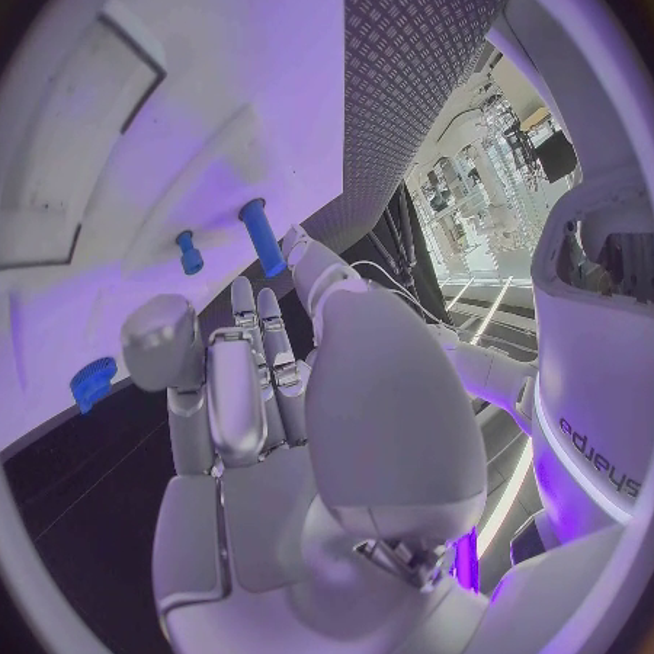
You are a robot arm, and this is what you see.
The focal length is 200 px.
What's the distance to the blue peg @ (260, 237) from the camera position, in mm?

123 millimetres

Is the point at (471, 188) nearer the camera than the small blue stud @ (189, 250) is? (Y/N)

N

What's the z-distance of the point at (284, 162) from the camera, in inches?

4.4 inches

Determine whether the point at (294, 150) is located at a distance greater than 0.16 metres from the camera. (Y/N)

N

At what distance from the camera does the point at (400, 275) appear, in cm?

70.5 centimetres

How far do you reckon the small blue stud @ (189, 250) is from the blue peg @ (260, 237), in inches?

1.9 inches

